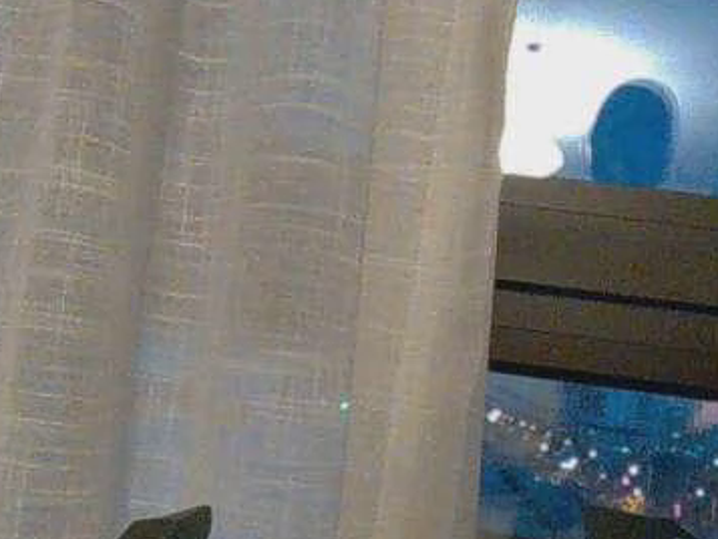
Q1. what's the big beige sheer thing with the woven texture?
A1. a curtain

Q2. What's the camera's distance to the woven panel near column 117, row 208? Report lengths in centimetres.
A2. 33.5 centimetres.

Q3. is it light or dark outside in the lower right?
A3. dark, with lights on

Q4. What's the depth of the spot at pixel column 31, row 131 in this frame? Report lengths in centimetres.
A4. 33.4 centimetres.

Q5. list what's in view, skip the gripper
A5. curtain, window, city lights, reflection in glass

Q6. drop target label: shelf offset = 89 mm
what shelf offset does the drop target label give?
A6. The shelf offset is 89 mm.

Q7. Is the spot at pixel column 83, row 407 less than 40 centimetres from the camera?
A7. Yes.

